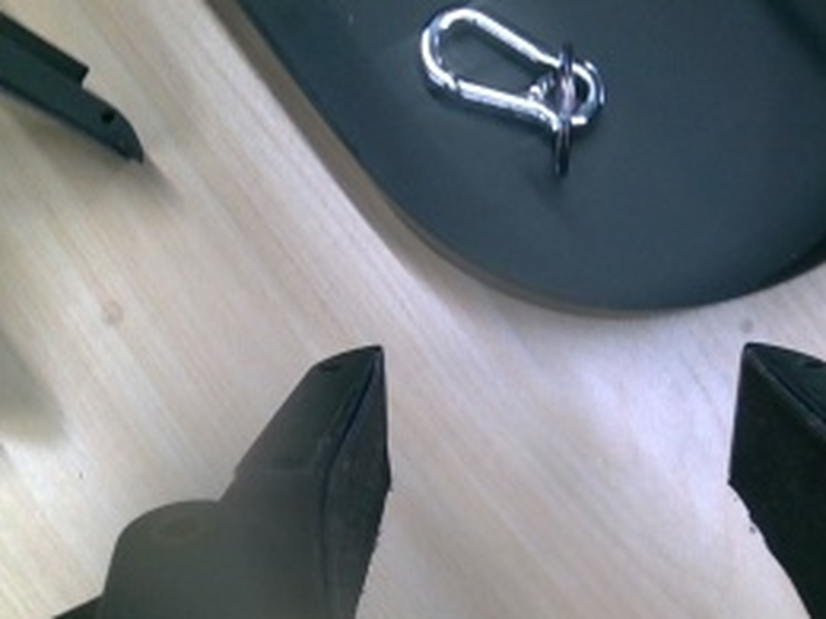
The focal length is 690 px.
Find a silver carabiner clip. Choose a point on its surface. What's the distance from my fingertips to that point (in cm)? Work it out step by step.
Where the fingertips would meet: at (555, 395), depth ≈ 11.2 cm
Silver carabiner clip: at (544, 106), depth ≈ 17.5 cm
Ahead = object depth − fingertip depth = 17.5 − 11.2 = 6.3 cm
Right of the fingertips ≈ 0.2 cm
Down from the fingertips ≈ -7.0 cm
Total distance = √(ahead² + right² + down²) = √(6.3² + 0.2² + (-7.0)²) = 9.4 cm
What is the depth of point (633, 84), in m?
0.177
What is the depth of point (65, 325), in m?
0.176
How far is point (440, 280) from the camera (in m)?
0.177
